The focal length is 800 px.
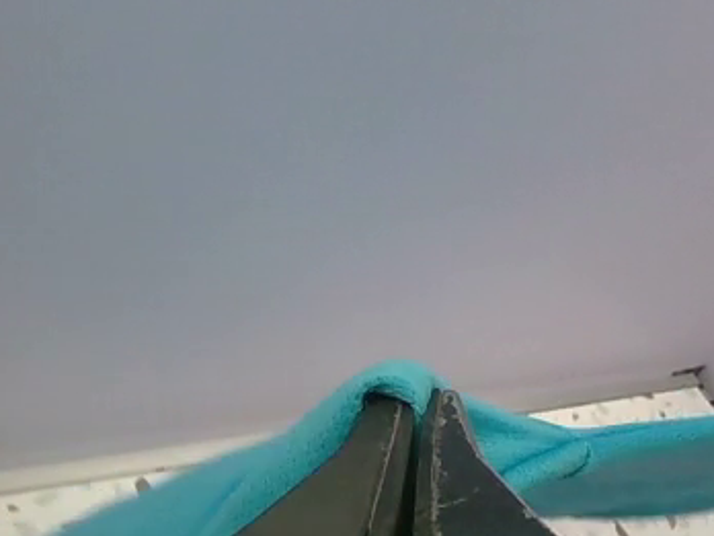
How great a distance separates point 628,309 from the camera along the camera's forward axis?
0.908 m

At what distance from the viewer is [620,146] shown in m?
0.713

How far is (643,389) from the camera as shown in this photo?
3.321ft

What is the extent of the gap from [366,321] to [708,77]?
38.7 centimetres

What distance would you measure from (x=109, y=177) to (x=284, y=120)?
0.123 meters

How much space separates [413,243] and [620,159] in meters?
0.212

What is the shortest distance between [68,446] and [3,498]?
64 mm

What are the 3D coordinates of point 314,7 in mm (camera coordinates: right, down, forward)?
(-26, -168, 523)

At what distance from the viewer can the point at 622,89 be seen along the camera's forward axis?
66.4 cm

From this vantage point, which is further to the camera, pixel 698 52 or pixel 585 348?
pixel 585 348

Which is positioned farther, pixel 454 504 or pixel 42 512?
pixel 42 512

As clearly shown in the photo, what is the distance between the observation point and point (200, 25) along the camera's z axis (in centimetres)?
50.8

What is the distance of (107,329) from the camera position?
0.652 m

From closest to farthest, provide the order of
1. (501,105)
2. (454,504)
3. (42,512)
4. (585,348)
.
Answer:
(454,504)
(501,105)
(42,512)
(585,348)

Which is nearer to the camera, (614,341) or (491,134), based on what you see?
(491,134)

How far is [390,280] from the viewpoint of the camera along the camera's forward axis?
2.389 feet

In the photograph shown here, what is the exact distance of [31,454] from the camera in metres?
0.720

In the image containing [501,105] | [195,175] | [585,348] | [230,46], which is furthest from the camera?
[585,348]

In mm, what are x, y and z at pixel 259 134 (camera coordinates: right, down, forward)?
(-67, -94, 577)

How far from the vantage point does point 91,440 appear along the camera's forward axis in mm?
733

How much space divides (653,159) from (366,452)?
707 millimetres

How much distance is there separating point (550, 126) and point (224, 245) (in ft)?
0.936

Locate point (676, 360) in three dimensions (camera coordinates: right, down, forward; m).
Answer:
(0.433, 0.126, 1.040)
